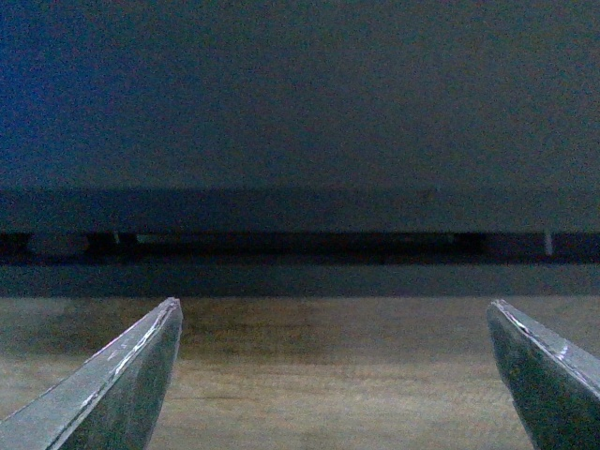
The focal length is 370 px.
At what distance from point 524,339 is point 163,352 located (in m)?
0.085

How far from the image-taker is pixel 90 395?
66mm

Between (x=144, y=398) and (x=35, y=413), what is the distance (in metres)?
0.024

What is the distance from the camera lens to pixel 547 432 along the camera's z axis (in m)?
0.080

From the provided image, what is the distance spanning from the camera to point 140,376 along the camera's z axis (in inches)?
3.14

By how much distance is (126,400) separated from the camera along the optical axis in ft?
0.246

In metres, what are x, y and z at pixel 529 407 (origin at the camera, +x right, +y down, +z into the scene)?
(0.053, 0.041, 0.085)

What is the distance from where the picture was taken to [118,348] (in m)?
0.078

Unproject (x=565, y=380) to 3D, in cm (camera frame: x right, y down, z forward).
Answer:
(5.4, 3.0, 7.4)

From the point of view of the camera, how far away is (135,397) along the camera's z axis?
3.09 inches

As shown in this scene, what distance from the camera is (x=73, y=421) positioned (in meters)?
0.061

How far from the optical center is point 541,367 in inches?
3.18

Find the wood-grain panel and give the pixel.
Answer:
(327, 374)
